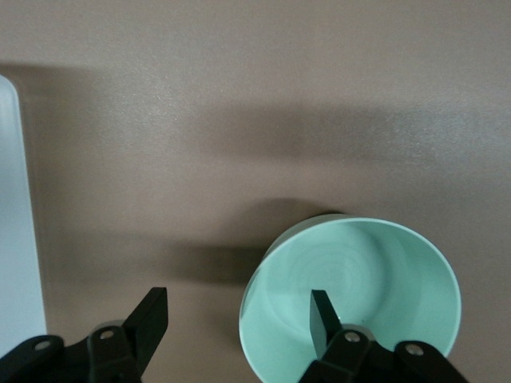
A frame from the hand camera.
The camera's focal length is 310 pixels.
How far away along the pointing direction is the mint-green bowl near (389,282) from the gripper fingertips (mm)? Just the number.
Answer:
43
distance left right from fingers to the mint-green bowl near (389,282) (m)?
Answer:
0.098 to the right
